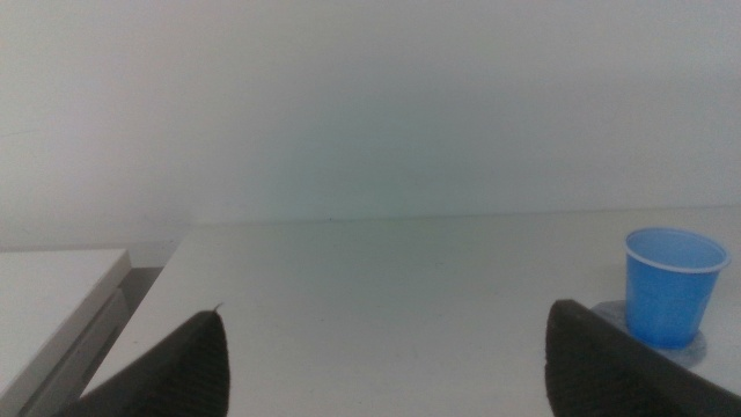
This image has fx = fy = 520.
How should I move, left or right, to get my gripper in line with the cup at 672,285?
right
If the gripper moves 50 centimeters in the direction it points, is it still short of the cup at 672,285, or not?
no
